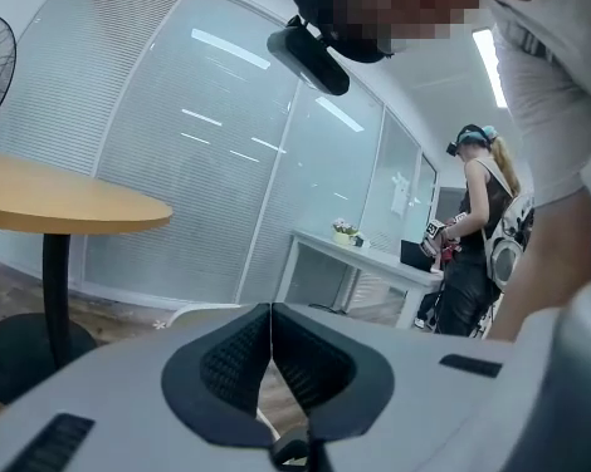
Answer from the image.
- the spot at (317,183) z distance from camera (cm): 151.5
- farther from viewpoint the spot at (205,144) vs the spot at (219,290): spot at (219,290)
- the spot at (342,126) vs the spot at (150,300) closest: spot at (150,300)
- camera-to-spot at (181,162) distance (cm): 94.9
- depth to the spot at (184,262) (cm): 109.4
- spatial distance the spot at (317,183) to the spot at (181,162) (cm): 102.7
